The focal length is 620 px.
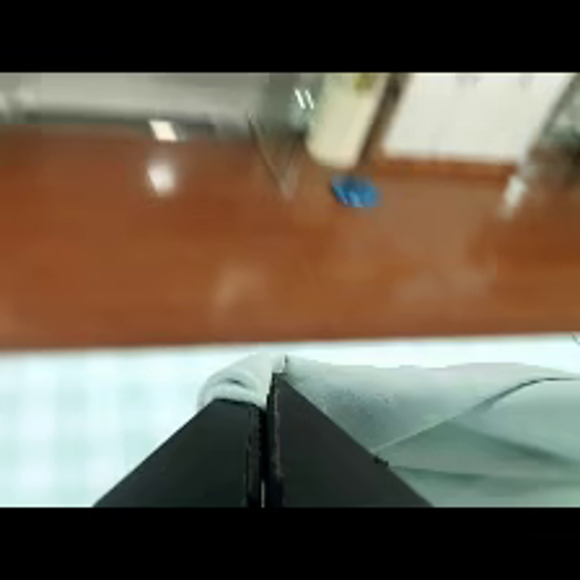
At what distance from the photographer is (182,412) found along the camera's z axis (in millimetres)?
773

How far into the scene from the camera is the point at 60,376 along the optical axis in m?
0.776

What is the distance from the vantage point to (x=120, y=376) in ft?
2.608
